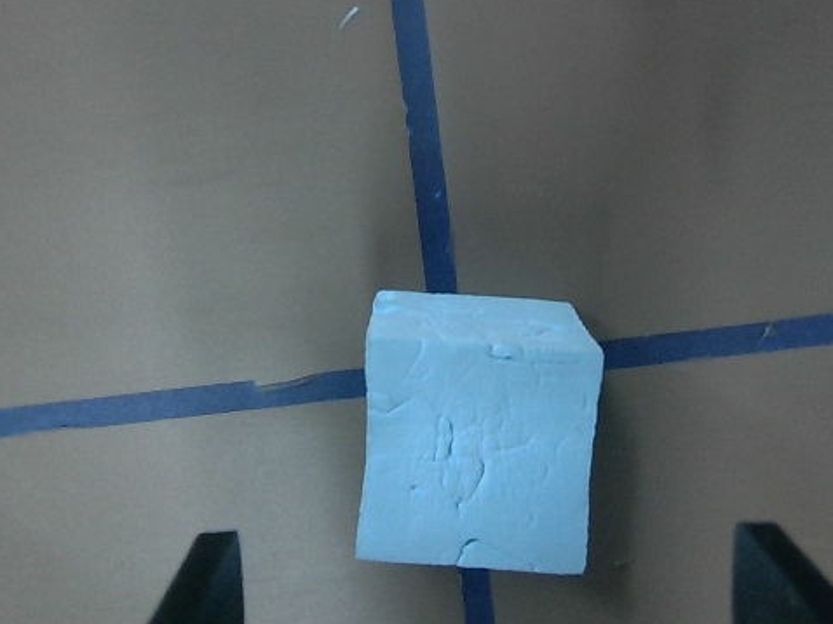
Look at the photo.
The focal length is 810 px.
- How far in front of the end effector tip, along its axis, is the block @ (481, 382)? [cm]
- 4.0 cm from the fingertips.
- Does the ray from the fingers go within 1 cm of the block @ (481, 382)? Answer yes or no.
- no
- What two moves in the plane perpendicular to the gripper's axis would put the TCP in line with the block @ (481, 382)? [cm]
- It's 0.3 cm to the right and 2.2 cm up.
